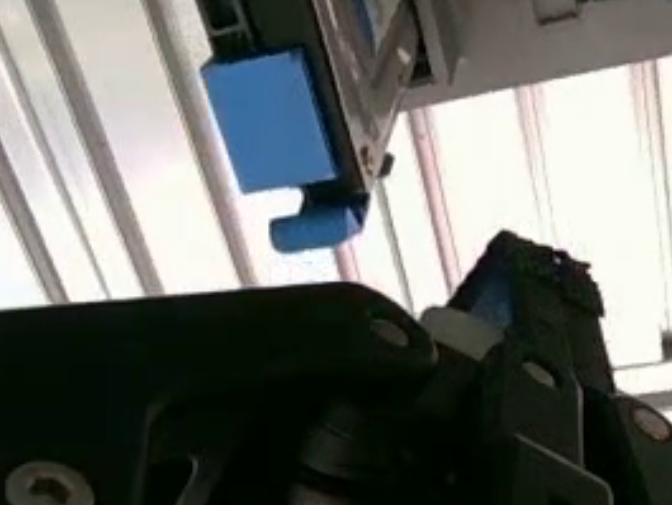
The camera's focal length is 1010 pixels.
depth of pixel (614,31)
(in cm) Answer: 33.0 centimetres
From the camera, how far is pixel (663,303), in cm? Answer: 38.2 centimetres
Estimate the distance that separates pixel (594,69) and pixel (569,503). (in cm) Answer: 26.9 centimetres
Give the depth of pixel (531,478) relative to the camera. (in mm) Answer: 92 millimetres
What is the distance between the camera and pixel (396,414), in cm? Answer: 10.9 centimetres
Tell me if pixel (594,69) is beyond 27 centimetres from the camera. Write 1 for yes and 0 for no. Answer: 1
